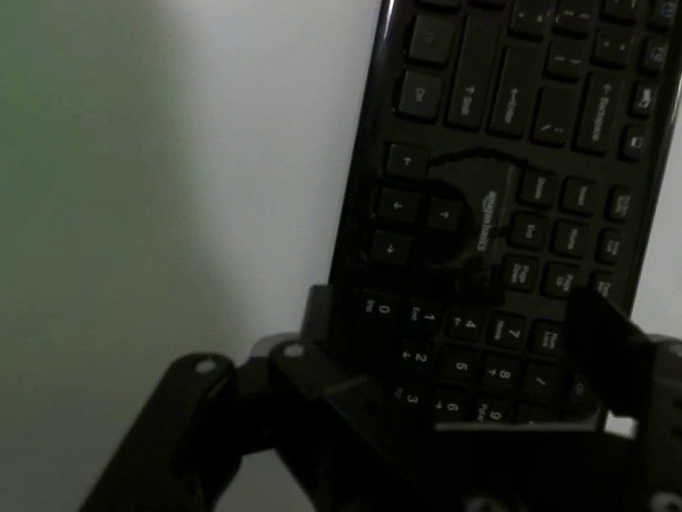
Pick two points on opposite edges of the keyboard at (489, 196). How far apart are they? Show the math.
Physical size ≈ 13.4 cm
Edge pixels: (350, 170), (649, 227)
Size in pixels = √((649 − 350)² + (227 − 170)²) = 304 px
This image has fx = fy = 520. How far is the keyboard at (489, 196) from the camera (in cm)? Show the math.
Depth = focal length × physical size / size in pixels = 520 × 13.4 / 304 = 22.9 cm
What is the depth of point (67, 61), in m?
0.225
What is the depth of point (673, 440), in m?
0.083
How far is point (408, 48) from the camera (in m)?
0.221
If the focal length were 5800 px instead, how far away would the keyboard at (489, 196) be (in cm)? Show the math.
Depth = focal length × physical size / size in pixels = 5800 × 13.4 / 304 = 255.7 cm
